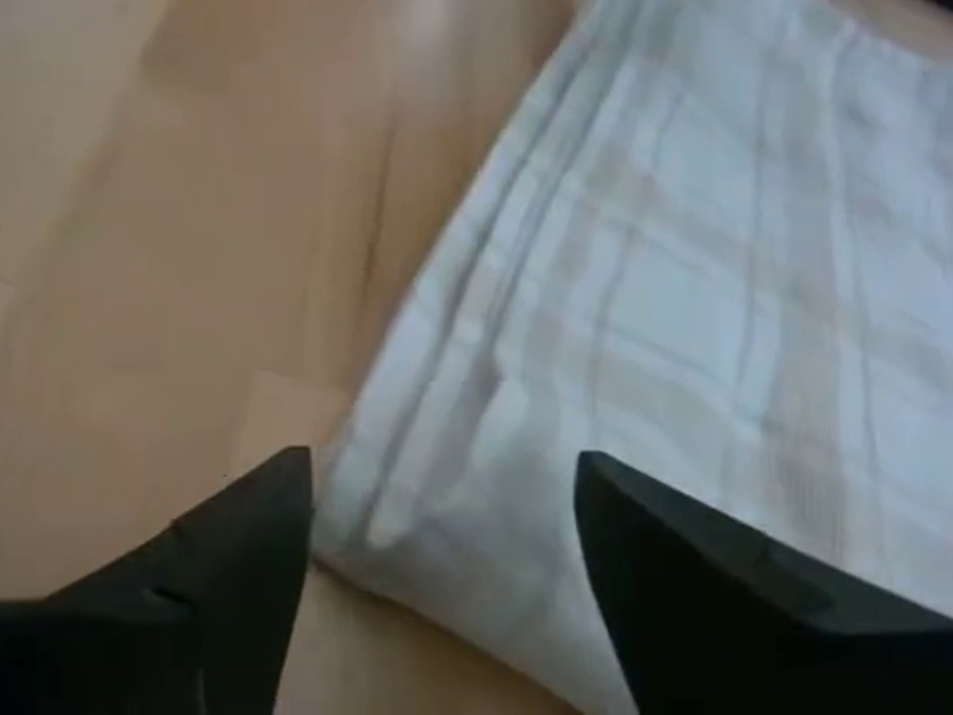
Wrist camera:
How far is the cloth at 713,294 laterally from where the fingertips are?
Right: 8.5cm

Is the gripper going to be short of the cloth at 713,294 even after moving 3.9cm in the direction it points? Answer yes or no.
Yes

